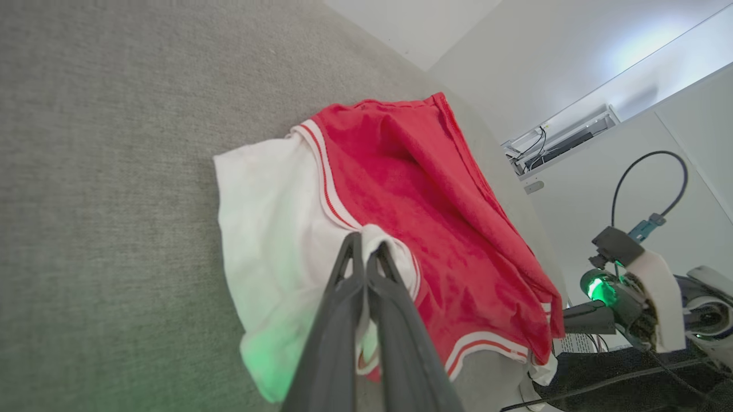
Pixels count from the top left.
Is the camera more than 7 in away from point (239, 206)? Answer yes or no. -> No
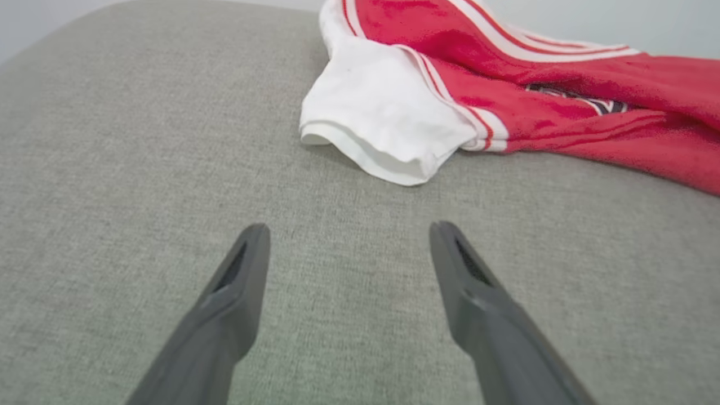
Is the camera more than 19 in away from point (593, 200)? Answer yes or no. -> No
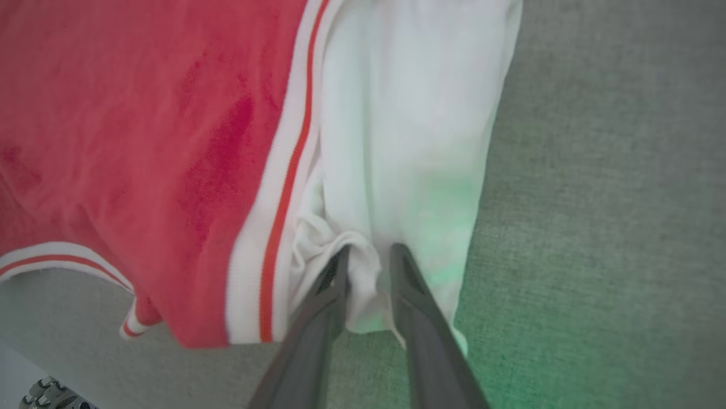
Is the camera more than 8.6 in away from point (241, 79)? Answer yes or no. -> No
